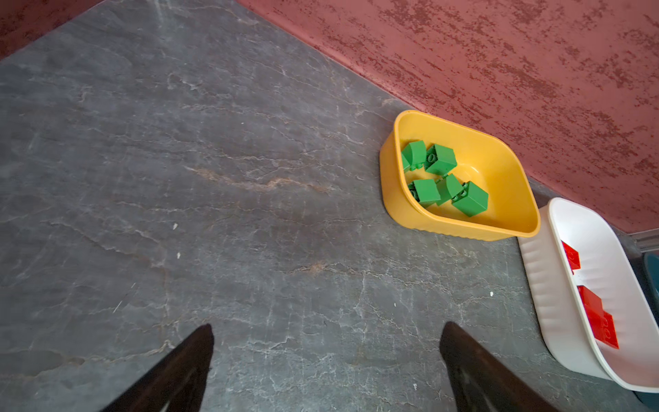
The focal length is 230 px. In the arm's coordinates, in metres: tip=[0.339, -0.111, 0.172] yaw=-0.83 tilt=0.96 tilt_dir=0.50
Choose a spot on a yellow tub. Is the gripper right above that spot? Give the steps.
Yellow tub: at (488, 163)
Going straight down, the gripper lands at: (270, 331)
Offset right in the picture ≈ 0.353 m
Offset up in the picture ≈ 0.246 m
Picture right, in the arm's axes = (cos(yaw), sin(yaw)) = (cos(-0.83), sin(-0.83)) = (0.675, -0.738)
Picture up, in the arm's axes = (-sin(yaw), cos(yaw)) = (0.738, 0.675)
Move = offset right * picture right + offset up * picture up = 0.353 * (0.675, -0.738) + 0.246 * (0.738, 0.675) = (0.420, -0.094) m
Target = tip + move = (0.339, -0.111) + (0.420, -0.094) = (0.759, -0.205) m
Distance to move = sqrt(0.420^2 + (-0.094)^2) = 0.430 m
Lined up (within 0.02 m)? 0.430 >= 0.02, so no
